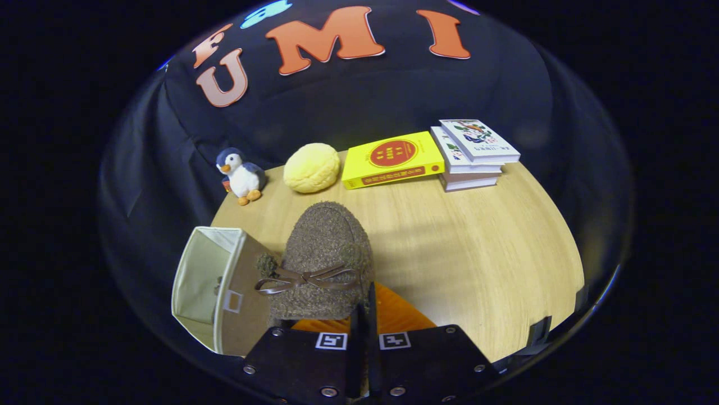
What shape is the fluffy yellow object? It is rounded, like a slightly flattened ball.
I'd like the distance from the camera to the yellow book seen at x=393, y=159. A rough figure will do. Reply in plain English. It's roughly 462 mm from the lens.
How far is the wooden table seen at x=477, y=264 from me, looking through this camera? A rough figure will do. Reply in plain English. Somewhere near 294 mm.
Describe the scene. A gripper is at a light wooden table, with a fuzzy brown item with a bow at its jaws and an open fabric bin to the left. Along the back of the table are a penguin plush, a fluffy yellow ball, a yellow book and a stack of white-covered books. Behind them hangs a dark cloth with colorful letters on it.
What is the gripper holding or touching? It appears to be gripping a fuzzy brown item with a dark bow on it.
